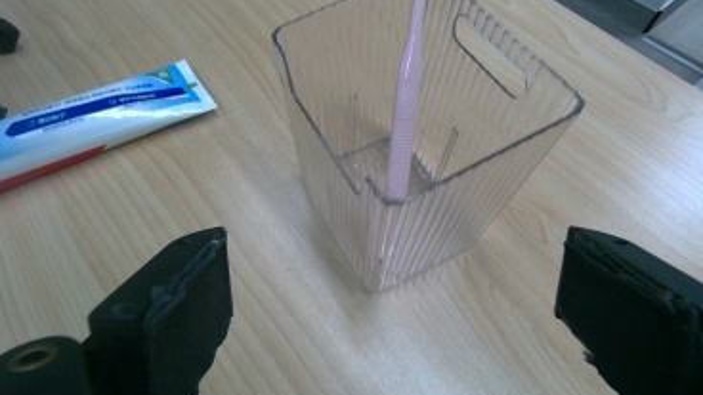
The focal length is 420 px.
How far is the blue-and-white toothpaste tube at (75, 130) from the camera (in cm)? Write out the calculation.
Actual span ≈ 3.8 cm
Endpoints: (65, 100), (85, 158)
Span in pixels = sqrt((85 - 65)^2 + (158 - 100)^2) = 61 px
Depth = focal length * actual span / span in pixels = 420 * 3.8 / 61 = 26.2 cm
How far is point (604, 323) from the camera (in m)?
0.083
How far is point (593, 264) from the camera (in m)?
0.084
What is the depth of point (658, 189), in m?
0.287
